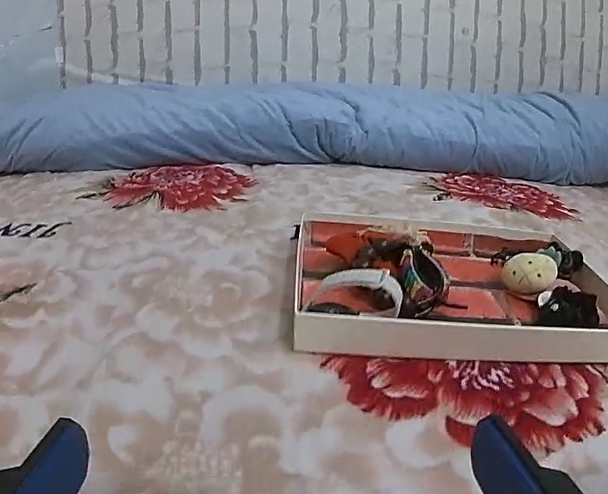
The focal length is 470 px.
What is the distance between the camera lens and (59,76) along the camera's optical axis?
117.9 centimetres

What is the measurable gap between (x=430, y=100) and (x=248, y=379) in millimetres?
863

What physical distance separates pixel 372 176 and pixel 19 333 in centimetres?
66.5

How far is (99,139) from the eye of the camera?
84.8 centimetres

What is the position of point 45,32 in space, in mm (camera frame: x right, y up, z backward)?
(-742, 654, -1121)

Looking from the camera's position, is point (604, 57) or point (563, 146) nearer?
point (563, 146)

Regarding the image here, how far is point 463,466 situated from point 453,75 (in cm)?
126.7

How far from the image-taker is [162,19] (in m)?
1.162

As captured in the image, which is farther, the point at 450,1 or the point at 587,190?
the point at 450,1

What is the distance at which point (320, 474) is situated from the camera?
0.795 feet

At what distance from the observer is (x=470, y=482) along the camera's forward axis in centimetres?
23.7

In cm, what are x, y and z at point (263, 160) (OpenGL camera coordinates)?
(-7.8, 16.9, -90.3)

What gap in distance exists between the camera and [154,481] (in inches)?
8.91

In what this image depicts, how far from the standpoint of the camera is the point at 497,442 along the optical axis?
98 mm

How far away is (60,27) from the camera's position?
3.699 feet

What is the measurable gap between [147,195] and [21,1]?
0.971m

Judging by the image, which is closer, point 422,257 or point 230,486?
point 230,486

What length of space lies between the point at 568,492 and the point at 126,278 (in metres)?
0.436

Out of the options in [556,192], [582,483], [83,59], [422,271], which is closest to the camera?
[582,483]

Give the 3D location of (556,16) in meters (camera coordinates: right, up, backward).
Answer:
(0.811, 0.754, -1.209)

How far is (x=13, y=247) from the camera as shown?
511 mm

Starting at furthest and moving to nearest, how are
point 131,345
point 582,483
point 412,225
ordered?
point 412,225, point 131,345, point 582,483

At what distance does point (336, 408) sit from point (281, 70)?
1.133m
